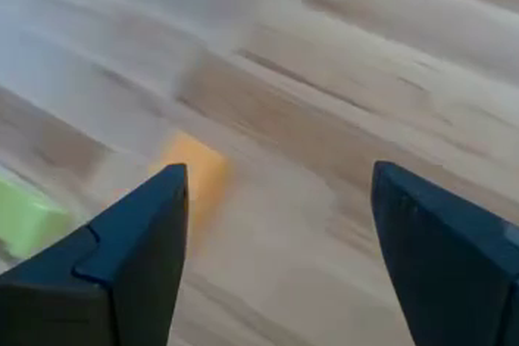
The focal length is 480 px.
Seen from the hand camera, aiming at the yellow-green block located at (0, 208) calls for a shift down.
From the viewpoint of this photo, the yellow-green block located at (0, 208) is 277 mm away.
Measured against the claw, the yellow-green block located at (0, 208) lies left.
